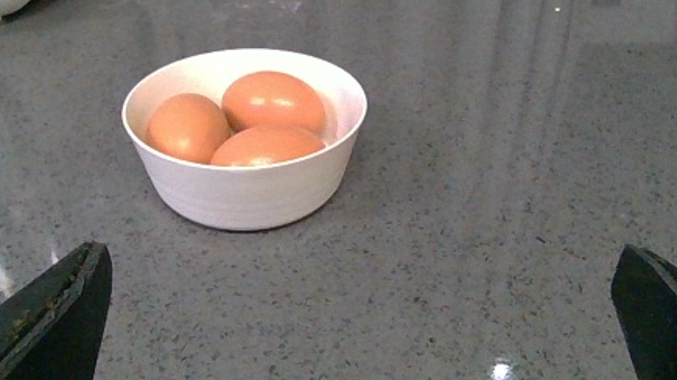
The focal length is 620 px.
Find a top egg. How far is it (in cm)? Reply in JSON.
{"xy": [266, 97], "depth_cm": 32.4}
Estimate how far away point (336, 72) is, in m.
0.333
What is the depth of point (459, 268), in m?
0.271
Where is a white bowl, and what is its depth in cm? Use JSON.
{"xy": [235, 198], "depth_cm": 26.9}
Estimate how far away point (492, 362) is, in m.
0.230
